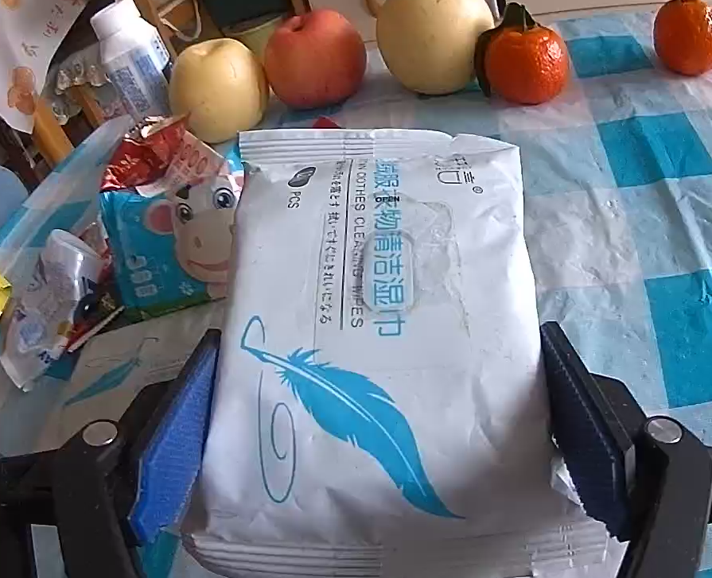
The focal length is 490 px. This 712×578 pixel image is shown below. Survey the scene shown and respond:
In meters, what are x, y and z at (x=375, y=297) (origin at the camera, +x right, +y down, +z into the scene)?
(0.005, 0.002, 0.115)

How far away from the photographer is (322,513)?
9.5 cm

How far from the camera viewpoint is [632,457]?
0.229 feet

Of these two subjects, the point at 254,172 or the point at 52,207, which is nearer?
the point at 254,172

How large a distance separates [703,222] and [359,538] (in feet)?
0.609

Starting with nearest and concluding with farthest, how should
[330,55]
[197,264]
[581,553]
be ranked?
[581,553] → [197,264] → [330,55]

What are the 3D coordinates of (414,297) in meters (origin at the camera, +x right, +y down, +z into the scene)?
(0.014, 0.002, 0.114)

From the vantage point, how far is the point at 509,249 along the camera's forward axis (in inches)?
4.77

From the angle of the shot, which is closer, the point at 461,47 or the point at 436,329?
the point at 436,329

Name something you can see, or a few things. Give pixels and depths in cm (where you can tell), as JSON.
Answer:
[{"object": "clear crumpled wrapper", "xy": [56, 300]}, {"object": "blue cow-print packet", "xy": [175, 245], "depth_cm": 21.1}, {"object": "red wrapper", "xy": [159, 157], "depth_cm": 27.6}]

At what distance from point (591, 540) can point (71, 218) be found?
42.5 cm

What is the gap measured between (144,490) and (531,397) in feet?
0.259

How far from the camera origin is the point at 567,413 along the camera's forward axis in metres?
0.092

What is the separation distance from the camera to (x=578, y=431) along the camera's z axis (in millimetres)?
86

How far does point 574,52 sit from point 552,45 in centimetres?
6.8

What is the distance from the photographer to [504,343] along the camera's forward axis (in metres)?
0.107

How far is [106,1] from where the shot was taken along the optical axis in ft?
3.811

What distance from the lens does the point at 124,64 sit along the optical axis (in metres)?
0.325
